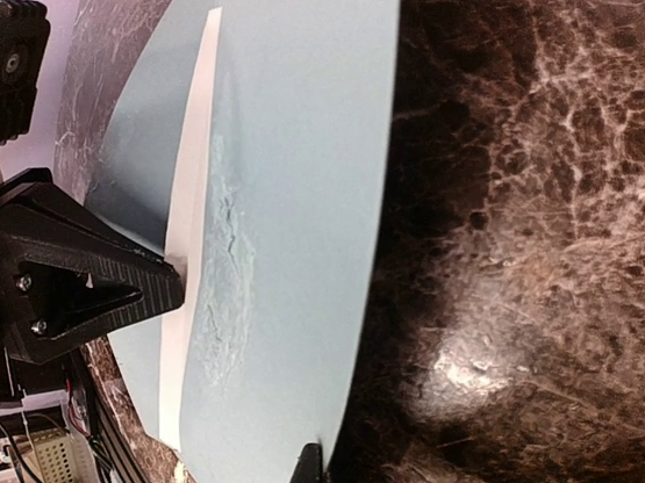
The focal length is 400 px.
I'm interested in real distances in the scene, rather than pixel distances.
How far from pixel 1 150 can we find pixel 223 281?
1.688ft

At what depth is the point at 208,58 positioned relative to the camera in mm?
130

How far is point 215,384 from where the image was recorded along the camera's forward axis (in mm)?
134

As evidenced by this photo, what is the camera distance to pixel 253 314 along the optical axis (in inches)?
4.49

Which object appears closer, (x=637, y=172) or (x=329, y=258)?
(x=637, y=172)

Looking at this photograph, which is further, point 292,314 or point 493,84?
point 292,314

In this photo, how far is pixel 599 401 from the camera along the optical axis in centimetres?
5.1

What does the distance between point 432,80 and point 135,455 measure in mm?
291

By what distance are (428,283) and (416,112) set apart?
34 mm

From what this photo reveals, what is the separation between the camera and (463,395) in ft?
0.230

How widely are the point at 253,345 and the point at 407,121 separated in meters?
0.077

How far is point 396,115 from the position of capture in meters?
0.079

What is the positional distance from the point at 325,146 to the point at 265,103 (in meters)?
0.028

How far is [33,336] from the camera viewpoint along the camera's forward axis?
0.421 feet

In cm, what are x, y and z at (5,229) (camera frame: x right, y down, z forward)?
(-11.2, -0.5, 11.0)

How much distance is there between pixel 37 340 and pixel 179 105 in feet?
0.368

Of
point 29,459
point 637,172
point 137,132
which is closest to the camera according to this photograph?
point 637,172

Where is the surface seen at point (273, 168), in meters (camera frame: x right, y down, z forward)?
(-0.013, -0.019, 0.105)

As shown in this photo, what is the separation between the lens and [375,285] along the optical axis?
85 mm

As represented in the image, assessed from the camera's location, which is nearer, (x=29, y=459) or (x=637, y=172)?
(x=637, y=172)

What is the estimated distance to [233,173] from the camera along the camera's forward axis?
0.390ft

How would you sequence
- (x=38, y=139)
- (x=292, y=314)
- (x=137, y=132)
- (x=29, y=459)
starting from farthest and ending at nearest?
1. (x=29, y=459)
2. (x=38, y=139)
3. (x=137, y=132)
4. (x=292, y=314)

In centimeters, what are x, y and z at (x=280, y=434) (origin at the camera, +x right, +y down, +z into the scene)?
(-1.3, 5.8, 10.9)
